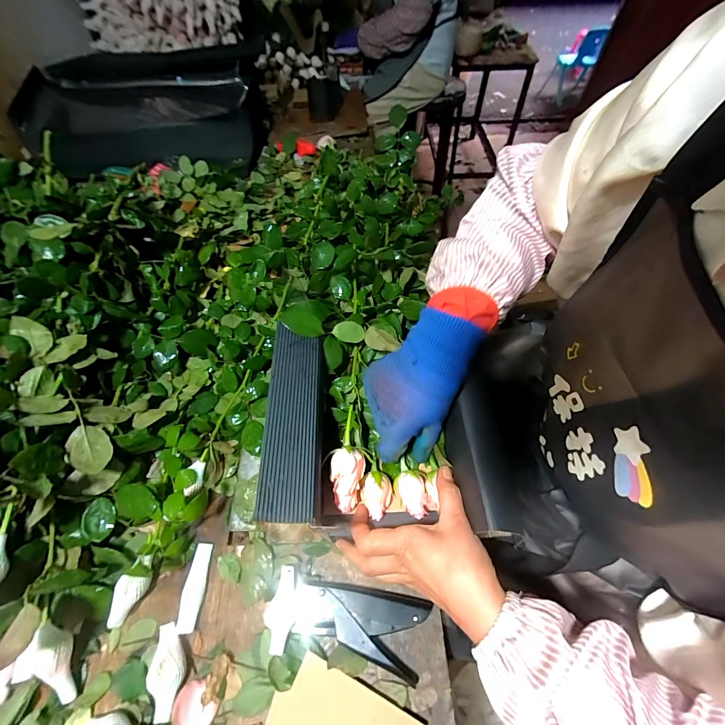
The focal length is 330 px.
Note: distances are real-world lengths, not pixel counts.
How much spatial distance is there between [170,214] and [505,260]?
789mm

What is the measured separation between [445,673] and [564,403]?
0.33 metres

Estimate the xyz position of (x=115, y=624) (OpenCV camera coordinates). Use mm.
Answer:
(-284, 302, 384)

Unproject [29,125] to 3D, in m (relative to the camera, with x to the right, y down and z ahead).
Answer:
(-1.024, -0.728, 1.025)

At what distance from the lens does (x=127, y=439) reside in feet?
1.40

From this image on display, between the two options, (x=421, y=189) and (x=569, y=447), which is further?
(x=421, y=189)

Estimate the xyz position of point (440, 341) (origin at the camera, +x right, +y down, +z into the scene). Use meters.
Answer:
(0.074, -0.020, 0.315)

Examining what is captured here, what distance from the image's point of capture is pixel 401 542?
0.32 meters

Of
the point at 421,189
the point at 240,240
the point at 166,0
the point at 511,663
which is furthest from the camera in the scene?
the point at 421,189

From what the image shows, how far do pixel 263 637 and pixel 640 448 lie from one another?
0.43 meters

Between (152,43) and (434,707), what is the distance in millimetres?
2021

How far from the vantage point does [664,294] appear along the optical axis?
0.20 m

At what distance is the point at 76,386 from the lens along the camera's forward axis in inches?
17.48

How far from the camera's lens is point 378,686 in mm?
357

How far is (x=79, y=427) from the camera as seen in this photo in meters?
0.41

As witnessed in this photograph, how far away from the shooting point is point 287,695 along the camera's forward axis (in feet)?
1.15

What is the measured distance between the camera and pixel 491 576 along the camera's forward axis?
11.03 inches

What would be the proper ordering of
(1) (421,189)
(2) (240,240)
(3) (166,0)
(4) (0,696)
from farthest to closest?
(1) (421,189), (3) (166,0), (2) (240,240), (4) (0,696)

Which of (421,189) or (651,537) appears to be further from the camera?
(421,189)

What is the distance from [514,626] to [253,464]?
350mm

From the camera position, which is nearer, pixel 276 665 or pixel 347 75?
pixel 276 665

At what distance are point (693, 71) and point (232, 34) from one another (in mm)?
1677

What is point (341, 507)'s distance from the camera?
347 mm
